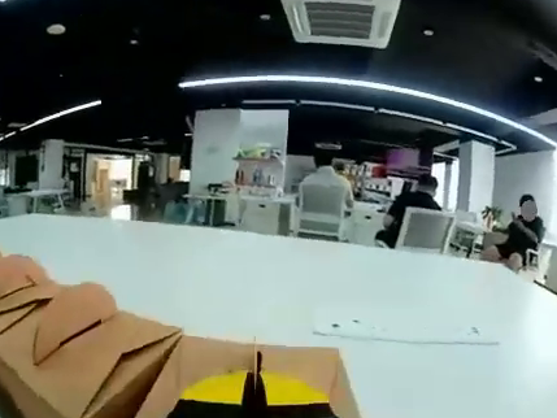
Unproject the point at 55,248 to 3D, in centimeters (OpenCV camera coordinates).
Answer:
(-57.4, 8.3, 52.9)

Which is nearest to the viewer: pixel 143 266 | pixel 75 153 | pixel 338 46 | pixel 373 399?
pixel 373 399

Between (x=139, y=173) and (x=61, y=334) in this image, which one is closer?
(x=61, y=334)

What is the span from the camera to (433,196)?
1.99 metres

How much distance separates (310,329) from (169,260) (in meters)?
0.36

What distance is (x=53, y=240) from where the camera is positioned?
598mm

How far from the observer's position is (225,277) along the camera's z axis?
485mm

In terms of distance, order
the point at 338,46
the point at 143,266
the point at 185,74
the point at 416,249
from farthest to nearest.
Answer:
the point at 185,74 → the point at 338,46 → the point at 416,249 → the point at 143,266

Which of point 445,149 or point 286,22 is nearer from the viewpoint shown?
point 286,22

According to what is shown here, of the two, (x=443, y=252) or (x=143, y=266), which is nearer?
(x=143, y=266)

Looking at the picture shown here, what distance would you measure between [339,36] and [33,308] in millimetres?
2812

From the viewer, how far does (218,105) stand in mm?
4613

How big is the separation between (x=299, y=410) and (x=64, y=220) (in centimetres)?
128.2

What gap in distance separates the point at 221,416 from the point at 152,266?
1.619 ft

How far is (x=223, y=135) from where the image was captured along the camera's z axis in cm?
464.7

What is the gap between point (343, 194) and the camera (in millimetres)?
2525

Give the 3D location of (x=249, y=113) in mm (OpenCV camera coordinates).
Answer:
(-419, -1505, 4098)

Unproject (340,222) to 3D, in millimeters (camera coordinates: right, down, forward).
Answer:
(596, 121, 2574)

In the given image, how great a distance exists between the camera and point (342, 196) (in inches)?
99.35

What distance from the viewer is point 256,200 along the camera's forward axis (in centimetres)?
311.8

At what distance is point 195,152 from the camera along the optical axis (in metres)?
4.68

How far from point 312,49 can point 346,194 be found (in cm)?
172.5

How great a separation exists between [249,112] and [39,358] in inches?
170.66
